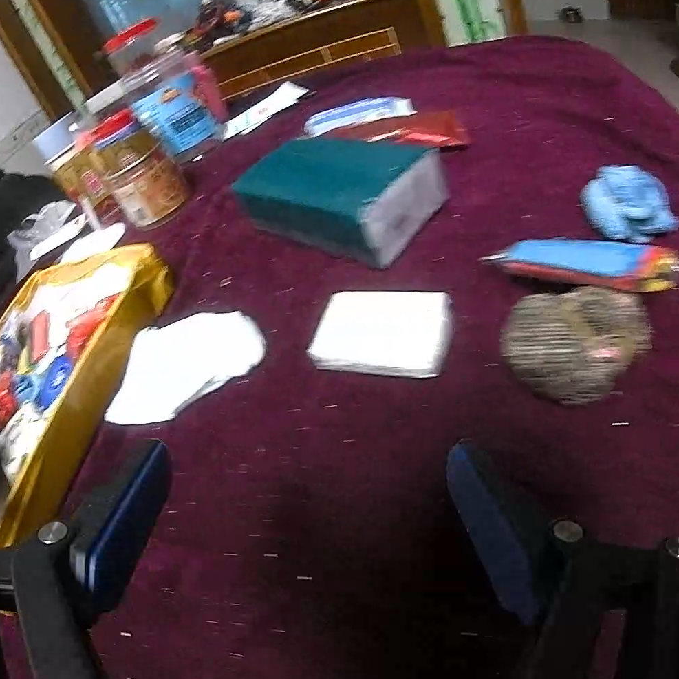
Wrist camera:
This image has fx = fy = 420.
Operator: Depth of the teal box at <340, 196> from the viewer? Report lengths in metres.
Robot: 0.262 meters, roughly.
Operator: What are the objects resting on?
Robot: They are resting on a dark maroon cloth.
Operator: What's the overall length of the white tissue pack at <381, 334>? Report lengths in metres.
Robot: Roughly 0.076 meters at its longest.
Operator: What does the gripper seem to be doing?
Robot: Possibly approaching an item to pick up
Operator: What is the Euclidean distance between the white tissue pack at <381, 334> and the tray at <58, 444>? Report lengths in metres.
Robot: I'd say 0.220 meters.
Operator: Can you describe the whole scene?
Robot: Two dark gripper jaws reach over a maroon cloth with assorted household items spread across it. There is a green and grey block, a white rectangular pad, a flat white piece, a scruffy brownish round object, a crumpled blue item and a colourful tube-like packet. Jars with red lids and a yellow-sided box full of small things sit to the left, with wooden furniture behind.
